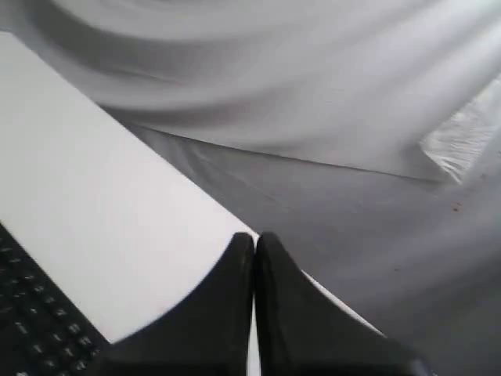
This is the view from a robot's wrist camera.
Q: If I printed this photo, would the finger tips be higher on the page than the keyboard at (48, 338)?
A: Yes.
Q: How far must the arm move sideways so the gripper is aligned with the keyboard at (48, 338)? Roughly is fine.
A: Best guess: 19 cm left.
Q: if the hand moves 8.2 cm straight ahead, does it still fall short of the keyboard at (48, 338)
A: yes
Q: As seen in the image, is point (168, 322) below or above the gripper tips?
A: In the image, point (168, 322) is below the gripper tips.
